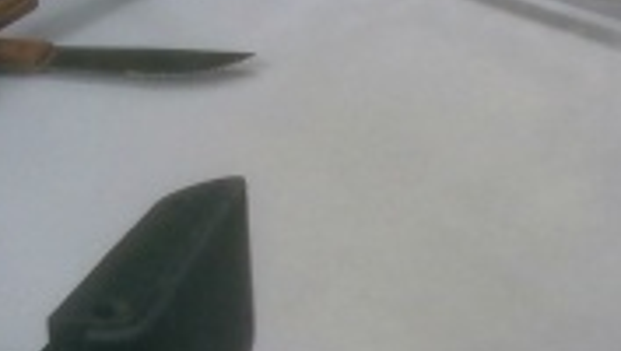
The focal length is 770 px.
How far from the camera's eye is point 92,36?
35.3 cm

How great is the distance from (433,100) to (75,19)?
19.4 centimetres

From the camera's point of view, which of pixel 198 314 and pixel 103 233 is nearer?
pixel 198 314

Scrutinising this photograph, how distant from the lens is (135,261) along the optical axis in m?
0.080

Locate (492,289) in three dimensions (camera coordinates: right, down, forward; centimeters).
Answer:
(4.7, 2.9, 19.2)

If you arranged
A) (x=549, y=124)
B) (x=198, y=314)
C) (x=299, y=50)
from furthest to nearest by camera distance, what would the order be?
(x=299, y=50) > (x=549, y=124) > (x=198, y=314)

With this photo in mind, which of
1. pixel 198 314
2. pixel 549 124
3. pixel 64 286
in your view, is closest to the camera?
pixel 198 314

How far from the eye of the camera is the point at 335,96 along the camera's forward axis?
0.268m

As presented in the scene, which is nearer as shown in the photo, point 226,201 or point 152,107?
point 226,201

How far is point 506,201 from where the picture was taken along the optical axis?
0.210m

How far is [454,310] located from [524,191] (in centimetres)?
4.3

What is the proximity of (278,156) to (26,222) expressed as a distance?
0.298 ft

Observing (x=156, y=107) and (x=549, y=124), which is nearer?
(x=549, y=124)

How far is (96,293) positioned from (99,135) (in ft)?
0.759

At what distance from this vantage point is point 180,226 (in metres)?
0.087

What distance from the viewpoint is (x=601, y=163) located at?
0.207 metres

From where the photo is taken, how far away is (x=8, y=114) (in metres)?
0.328

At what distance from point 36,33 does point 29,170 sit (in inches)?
3.95

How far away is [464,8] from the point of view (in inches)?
10.96

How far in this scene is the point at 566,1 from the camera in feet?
0.859

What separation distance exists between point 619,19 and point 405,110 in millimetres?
79

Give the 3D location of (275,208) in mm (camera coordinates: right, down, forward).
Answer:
(-10, 10, 239)

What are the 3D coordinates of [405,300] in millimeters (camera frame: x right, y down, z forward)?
(25, 33, 199)
